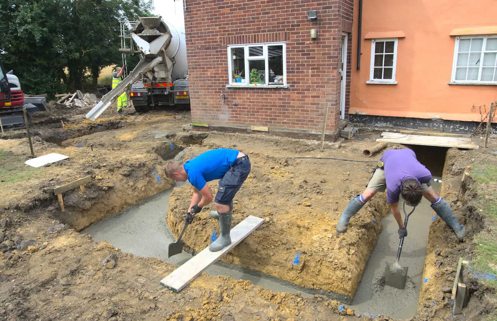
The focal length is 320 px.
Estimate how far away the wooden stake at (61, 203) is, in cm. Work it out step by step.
Edge pixels: (59, 193), (63, 211)
Physical size ~ 32.6 cm
Apparent size = sqrt((63 - 59)**2 + (211 - 193)**2) = 18 px
Distance = focal length * physical size / apparent size = 320 * 32.6 / 18 = 579.6 cm
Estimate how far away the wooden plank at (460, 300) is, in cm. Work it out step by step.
Edge pixels: (462, 283), (455, 314)
Physical size ~ 29.0 cm
Apparent size = sqrt((462 - 455)**2 + (314 - 283)**2) = 32 px
Distance = focal length * physical size / apparent size = 320 * 29.0 / 32 = 290.0 cm
